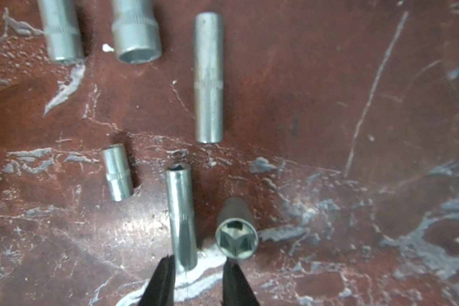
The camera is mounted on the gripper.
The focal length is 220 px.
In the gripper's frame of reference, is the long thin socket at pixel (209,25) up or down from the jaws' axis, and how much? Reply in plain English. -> The gripper's vertical error to the long thin socket at pixel (209,25), expressed in its own frame, is 87 millimetres up.
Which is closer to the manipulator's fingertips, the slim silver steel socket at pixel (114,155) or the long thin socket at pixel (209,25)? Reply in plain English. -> The slim silver steel socket is the nearer one.
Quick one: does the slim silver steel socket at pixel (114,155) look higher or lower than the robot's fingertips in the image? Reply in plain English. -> The slim silver steel socket at pixel (114,155) is higher in the image.
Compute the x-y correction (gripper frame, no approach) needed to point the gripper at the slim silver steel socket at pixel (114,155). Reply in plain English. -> Aligning the claw with the slim silver steel socket at pixel (114,155) in the gripper's frame takes 39 millimetres to the left and 37 millimetres up.
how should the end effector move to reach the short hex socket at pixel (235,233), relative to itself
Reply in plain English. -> To get to the short hex socket at pixel (235,233): 16 millimetres to the right, 15 millimetres up and 5 millimetres forward.
